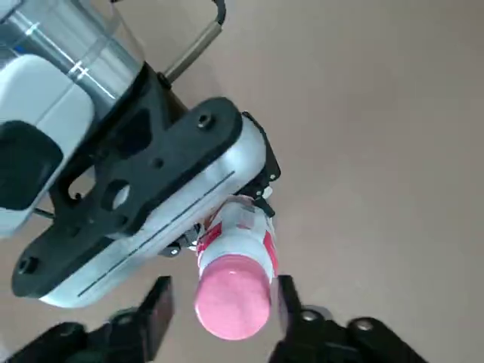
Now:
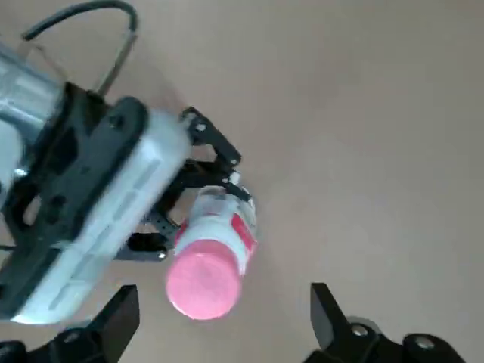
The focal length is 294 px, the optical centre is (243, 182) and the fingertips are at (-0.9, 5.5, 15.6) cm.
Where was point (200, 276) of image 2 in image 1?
[232, 294]
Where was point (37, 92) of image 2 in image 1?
[117, 67]
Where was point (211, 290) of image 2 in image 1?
[240, 310]
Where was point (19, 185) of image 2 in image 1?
[76, 157]
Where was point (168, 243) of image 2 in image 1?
[184, 240]
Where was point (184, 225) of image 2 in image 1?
[214, 232]
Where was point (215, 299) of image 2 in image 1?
[242, 321]
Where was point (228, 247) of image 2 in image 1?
[261, 268]
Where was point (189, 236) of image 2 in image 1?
[220, 246]
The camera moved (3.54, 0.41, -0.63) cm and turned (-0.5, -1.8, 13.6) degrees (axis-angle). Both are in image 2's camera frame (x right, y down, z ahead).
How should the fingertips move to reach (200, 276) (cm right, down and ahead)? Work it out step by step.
Same point in image 1: (232, 294)
Lens distortion: small
Corrected for the turn = (232, 294) rotated by (0.5, 1.8, -13.6) degrees = (267, 290)
Shift in x = 267 - 200 = 67 px
Pixels from centre = 267 - 243 = 24 px
Depth = (focal length × move right - pixels from centre × move ahead) / shift = (294 × 3.54 - 24 × (-0.63)) / 67 = (1040.76 - (-15.12)) / 67 = 1055.88 / 67 = 15.8 cm
Right of the camera = (x - centre x) × depth / focal length = (200 - 243) × 15.8 / 294 = -2.3 cm
Down from the camera = (y - centre y) × depth / focal length = (276 - 182) × 15.8 / 294 = 5.1 cm
Offset = (right, down, depth) - fingertips = (-2.3, 5.1, 15.8) - (-0.9, 5.5, 15.6) = (-1.4, -0.4, 0.2) cm
Is that point where the fingertips would close? yes
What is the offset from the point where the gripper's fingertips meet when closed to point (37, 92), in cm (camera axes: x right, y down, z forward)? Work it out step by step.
Same point in image 1: (117, 67)
Lens distortion: small
Corrected for the turn = (117, 67) rotated by (0.5, 1.8, -13.6) degrees = (104, 97)
Shift in x = 104 - 37 = 67 px
Pixels from centre = 104 - 243 = -139 px
Depth = (focal length × move right - pixels from centre × move ahead) / shift = (294 × 3.54 - (-139) × (-0.63)) / 67 = (1040.76 - 87.57) / 67 = 953.19 / 67 = 14.2 cm
Right of the camera ≈ -10.1 cm
Down from the camera ≈ -4.4 cm
Offset = (right, down, depth) - fingertips = (-10.1, -4.4, 14.2) - (-0.9, 5.5, 15.6) = (-9.2, -9.9, -1.4) cm
Is that point where the fingertips would close? no
